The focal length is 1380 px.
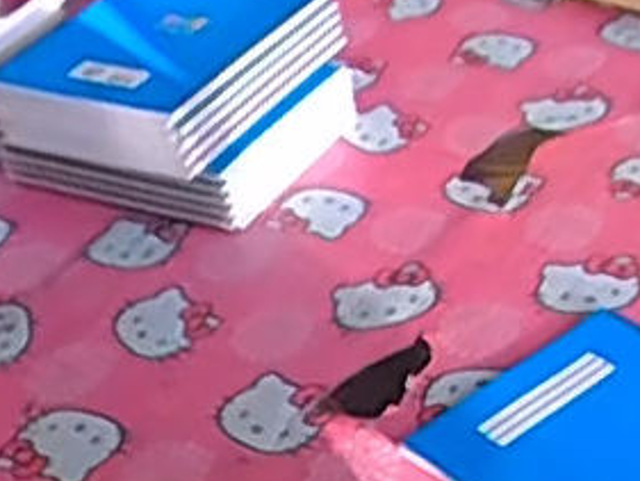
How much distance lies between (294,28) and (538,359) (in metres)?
0.418

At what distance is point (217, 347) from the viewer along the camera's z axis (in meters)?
1.095

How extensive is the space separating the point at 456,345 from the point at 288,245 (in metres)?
0.212

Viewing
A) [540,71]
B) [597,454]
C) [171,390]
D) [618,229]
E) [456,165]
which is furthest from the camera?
[540,71]

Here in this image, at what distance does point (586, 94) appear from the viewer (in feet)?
4.564

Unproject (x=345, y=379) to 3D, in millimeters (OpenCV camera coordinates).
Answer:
(19, 104, 1027)

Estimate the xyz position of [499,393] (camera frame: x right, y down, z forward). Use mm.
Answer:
(131, 111, 995)

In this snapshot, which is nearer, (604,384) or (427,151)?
(604,384)

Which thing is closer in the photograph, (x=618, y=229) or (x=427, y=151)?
(x=618, y=229)

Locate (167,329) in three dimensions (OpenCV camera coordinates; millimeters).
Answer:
(-121, 71, 1117)

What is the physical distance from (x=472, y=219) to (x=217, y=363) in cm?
27.9

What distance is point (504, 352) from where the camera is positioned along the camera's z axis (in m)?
1.068

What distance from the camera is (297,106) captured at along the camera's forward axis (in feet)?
4.343

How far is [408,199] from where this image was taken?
4.100 ft

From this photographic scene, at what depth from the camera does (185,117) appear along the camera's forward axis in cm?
118.6

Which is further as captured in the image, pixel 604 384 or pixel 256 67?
pixel 256 67

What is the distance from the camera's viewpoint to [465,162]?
130.8 cm

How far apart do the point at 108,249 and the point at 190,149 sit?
11.4cm

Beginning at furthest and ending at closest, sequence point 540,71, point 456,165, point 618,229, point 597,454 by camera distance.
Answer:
point 540,71, point 456,165, point 618,229, point 597,454

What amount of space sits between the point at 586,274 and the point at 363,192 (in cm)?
24.3

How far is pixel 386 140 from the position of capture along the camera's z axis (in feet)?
4.448

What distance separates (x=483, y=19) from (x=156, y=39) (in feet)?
1.482

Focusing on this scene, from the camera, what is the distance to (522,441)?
94.8 cm
